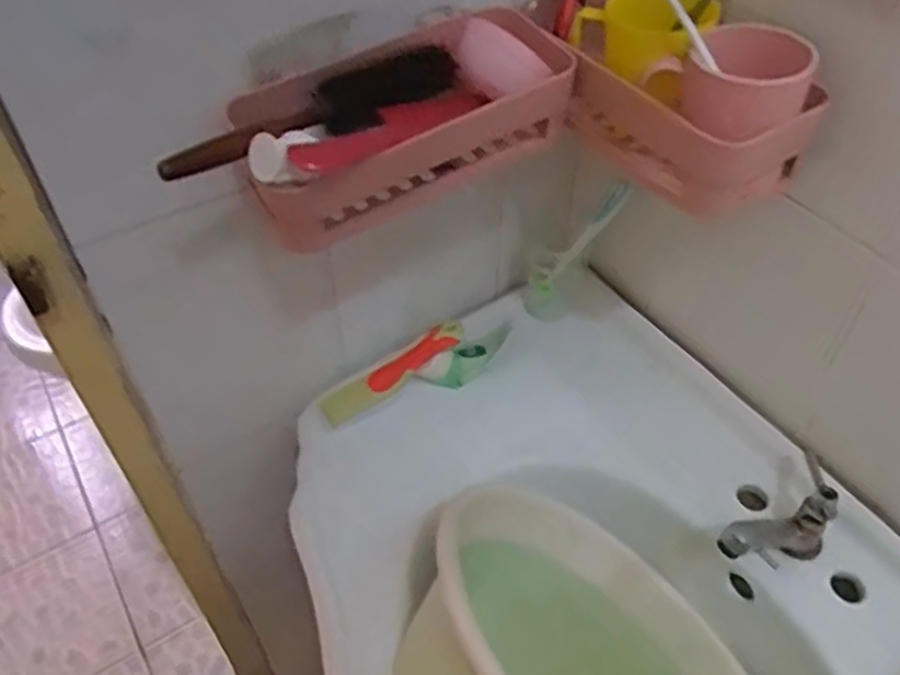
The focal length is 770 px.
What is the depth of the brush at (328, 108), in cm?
53.9
